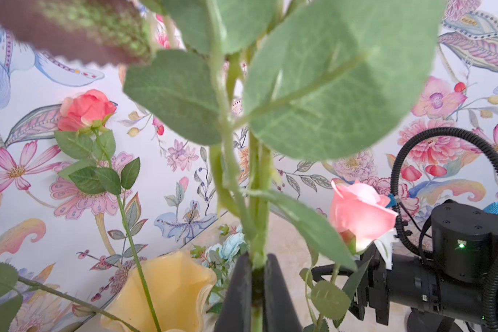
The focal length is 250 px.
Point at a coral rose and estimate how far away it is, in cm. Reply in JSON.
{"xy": [86, 108], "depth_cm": 39.3}
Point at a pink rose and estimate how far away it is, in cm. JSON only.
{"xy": [362, 210], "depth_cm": 20.4}
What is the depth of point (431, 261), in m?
0.308
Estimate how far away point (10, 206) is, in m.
0.383
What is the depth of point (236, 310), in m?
0.067
